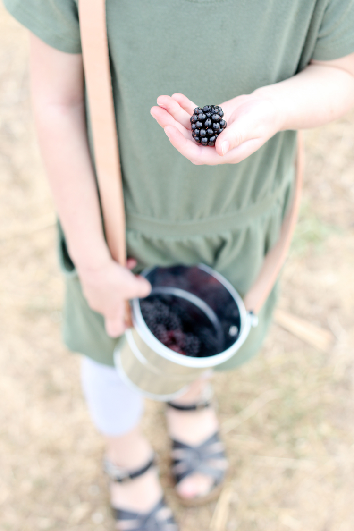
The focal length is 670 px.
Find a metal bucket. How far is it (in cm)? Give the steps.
Location: (200, 315)
Opposite edges: (133, 387), (226, 281)
Size in pixels = sqrt((226 - 133)**2 + (387 - 281)**2) = 141 px
Physical size ~ 14.0 cm
Distance = focal length * physical size / size in pixels = 670 * 14.0 / 141 = 66.5 cm
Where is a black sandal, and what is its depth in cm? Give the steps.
Location: (199, 459)
Opposite edges: (192, 404), (204, 502)
Size in pixels = sqrt((204 - 192)**2 + (502 - 404)**2) = 99 px
Physical size ~ 13.3 cm
Distance = focal length * physical size / size in pixels = 670 * 13.3 / 99 = 90.0 cm
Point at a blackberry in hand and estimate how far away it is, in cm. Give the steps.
Location: (207, 124)
Opposite edges: (201, 145), (212, 105)
Size in pixels = sqrt((212 - 201)**2 + (145 - 105)**2) = 41 px
Physical size ~ 2.9 cm
Distance = focal length * physical size / size in pixels = 670 * 2.9 / 41 = 47.4 cm
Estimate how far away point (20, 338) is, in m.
1.007
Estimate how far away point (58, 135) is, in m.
0.570
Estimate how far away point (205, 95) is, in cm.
54.2
